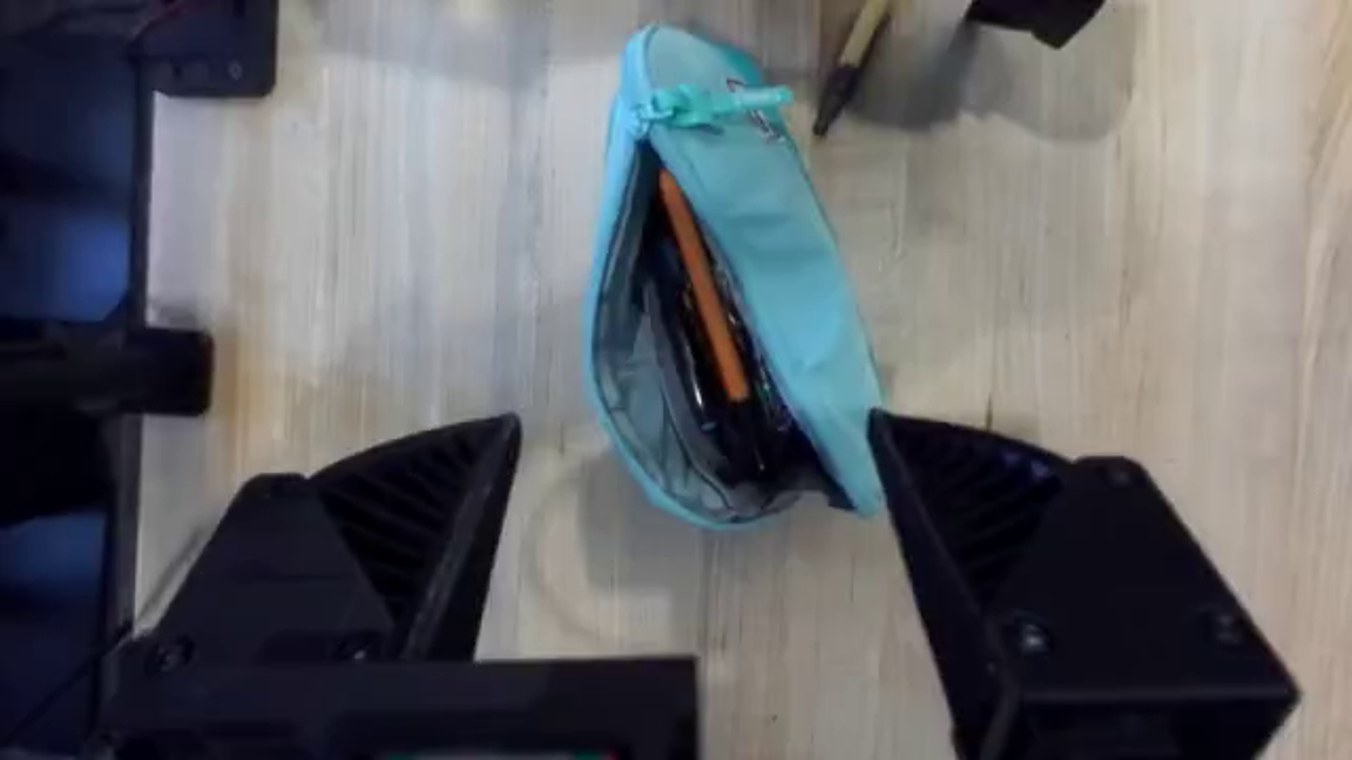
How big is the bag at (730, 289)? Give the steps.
Physical span ≈ 21.6 cm
Opposite edges: (726, 48), (735, 525)
Span in pixels = √((735 − 726)² + (525 − 48)²) = 477 px
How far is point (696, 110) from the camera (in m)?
0.30
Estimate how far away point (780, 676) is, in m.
0.39
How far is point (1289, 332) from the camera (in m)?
0.36
